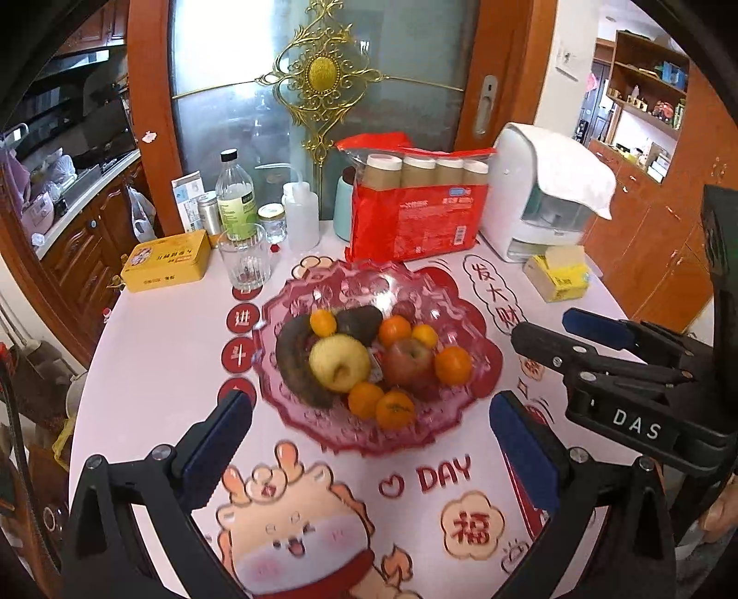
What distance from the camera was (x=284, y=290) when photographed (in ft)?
1.192

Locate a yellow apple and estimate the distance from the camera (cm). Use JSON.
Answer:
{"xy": [339, 364], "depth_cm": 30.7}

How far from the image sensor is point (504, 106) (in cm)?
44.7

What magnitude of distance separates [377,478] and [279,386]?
0.487ft

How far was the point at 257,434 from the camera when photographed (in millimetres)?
297

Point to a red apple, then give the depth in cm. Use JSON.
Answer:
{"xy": [410, 364], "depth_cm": 31.1}

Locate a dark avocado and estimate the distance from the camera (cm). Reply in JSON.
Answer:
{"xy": [360, 318], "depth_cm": 36.1}

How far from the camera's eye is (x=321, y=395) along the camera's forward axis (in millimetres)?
290

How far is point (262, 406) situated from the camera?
322 mm

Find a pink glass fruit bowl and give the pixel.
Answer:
[295,295]

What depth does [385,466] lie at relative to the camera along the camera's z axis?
28.8 cm

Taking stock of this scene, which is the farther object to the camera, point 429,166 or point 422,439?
point 429,166

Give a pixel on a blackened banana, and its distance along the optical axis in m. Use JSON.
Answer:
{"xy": [295, 364], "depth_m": 0.298}

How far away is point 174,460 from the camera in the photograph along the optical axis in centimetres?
6.3

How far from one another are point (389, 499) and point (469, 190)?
49.5cm

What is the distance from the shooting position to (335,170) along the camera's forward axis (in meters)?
0.547

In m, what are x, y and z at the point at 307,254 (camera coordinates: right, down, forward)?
(-0.112, -0.110, 0.519)

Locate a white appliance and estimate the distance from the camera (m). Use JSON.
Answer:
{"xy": [530, 198], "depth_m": 0.429}

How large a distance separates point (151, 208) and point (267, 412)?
68.48 inches

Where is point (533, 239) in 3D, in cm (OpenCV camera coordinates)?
(33.8, -14.8, 49.1)

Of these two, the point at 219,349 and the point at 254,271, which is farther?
the point at 254,271

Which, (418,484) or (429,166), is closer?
(418,484)

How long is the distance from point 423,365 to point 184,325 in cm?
36.6
